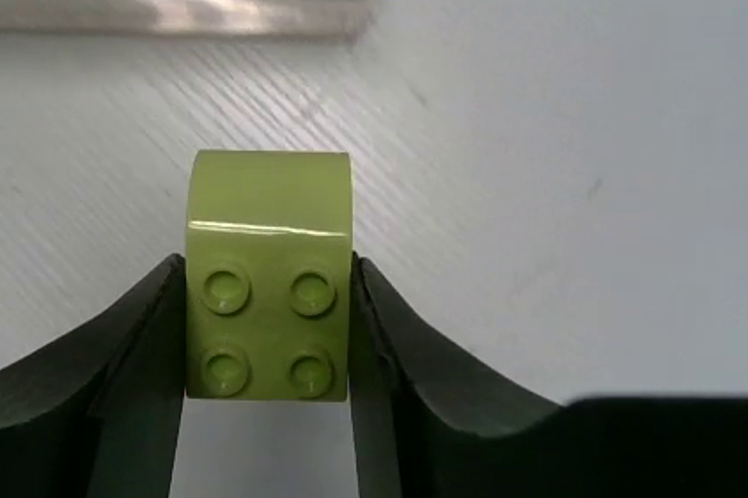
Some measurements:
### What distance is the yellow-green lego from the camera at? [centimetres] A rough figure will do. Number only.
13

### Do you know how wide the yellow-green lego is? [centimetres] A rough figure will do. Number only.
3

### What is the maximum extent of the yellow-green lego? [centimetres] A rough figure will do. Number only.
5

